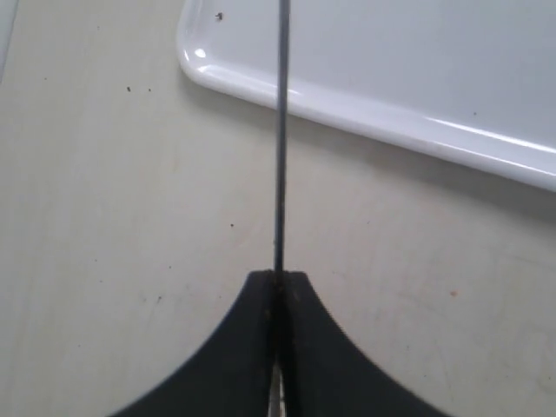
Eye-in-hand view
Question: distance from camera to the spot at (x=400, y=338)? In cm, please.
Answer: I'd estimate 20.4cm.

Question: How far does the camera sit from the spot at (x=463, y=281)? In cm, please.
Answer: That's 19.3cm.

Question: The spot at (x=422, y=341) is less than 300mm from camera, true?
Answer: Yes

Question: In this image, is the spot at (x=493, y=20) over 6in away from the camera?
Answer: Yes

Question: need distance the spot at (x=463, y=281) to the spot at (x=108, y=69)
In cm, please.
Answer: Roughly 26.8cm in a straight line.

